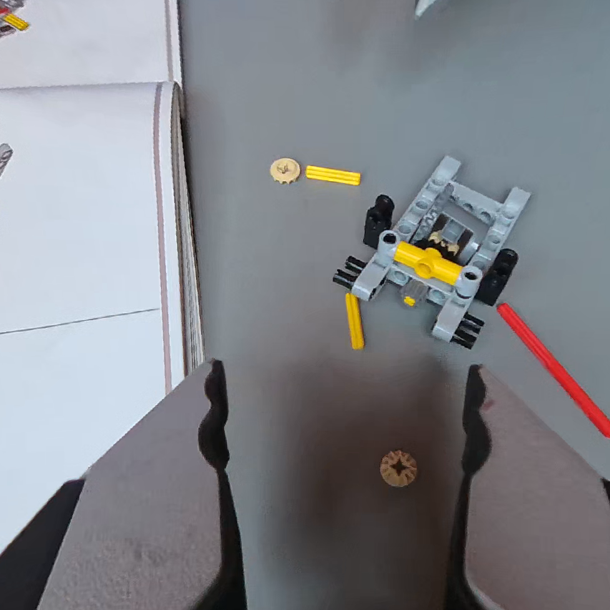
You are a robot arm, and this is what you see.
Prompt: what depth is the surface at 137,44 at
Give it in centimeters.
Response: 28.0

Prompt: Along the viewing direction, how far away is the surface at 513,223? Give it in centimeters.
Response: 21.2

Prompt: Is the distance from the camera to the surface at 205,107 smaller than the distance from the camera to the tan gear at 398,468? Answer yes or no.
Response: No

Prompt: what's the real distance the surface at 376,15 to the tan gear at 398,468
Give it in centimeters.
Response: 23.8

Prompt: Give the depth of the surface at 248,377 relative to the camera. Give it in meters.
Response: 0.186

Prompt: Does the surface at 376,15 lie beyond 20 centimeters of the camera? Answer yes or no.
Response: Yes

